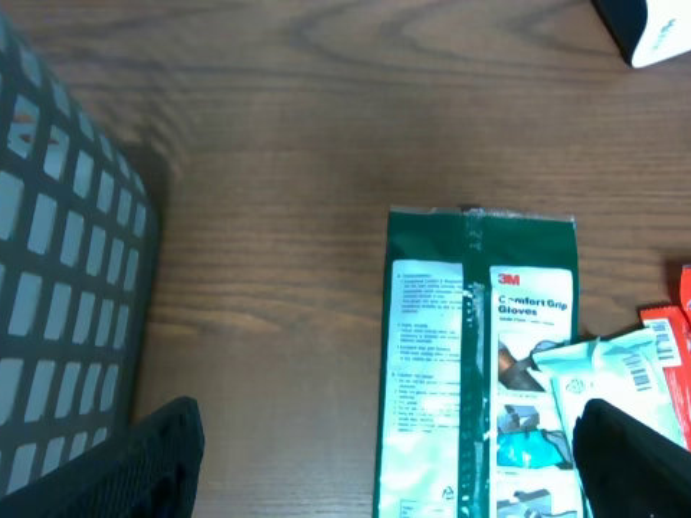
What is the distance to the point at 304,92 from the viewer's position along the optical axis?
0.395 meters

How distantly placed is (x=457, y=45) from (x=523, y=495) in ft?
1.148

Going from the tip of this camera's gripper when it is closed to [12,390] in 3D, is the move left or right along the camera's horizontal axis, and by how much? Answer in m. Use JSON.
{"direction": "left", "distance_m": 0.144}

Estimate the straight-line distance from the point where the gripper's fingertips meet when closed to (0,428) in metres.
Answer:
0.180

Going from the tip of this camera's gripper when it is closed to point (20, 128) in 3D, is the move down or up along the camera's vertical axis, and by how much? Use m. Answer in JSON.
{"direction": "up", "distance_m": 0.088}

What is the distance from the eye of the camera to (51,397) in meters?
0.231

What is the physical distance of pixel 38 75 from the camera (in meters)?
0.218

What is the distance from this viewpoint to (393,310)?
33.0 cm

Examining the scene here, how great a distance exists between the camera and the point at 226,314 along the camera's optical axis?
35.0cm

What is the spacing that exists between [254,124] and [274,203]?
7.3 cm

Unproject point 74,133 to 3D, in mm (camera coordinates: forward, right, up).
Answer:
(245, -135, 63)

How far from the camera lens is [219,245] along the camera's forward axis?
1.199 ft

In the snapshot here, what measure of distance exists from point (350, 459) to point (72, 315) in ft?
0.619

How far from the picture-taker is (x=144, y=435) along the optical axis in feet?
0.268

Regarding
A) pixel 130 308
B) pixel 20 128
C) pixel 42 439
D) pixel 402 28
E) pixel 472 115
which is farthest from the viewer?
pixel 402 28

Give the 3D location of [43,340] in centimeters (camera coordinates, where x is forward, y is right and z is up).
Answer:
(22.4, -13.7, -3.7)

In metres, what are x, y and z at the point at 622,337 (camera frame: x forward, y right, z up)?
(0.305, 0.191, -0.054)

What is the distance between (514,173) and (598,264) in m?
0.093

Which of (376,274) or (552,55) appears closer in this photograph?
(376,274)

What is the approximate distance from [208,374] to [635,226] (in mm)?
334

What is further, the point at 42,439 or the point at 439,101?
the point at 439,101

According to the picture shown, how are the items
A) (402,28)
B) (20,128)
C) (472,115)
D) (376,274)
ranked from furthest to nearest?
(402,28)
(472,115)
(376,274)
(20,128)

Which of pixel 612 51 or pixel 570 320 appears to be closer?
pixel 570 320

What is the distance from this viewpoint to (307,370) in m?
0.333

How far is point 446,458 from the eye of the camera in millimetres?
298

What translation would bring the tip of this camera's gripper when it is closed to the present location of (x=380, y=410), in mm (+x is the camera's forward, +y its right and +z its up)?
(220, 17, -69)

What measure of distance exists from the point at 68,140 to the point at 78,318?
9.0 cm
